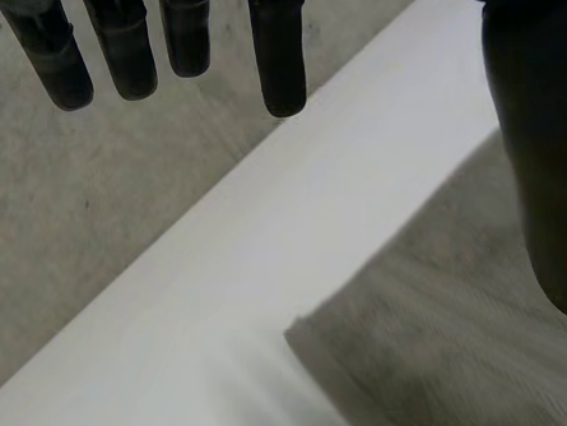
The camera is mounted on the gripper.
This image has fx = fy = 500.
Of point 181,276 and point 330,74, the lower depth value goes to point 181,276.
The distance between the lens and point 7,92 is 598 mm.
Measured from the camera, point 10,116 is 603 mm away.
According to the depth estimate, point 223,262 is 528 mm from the camera.
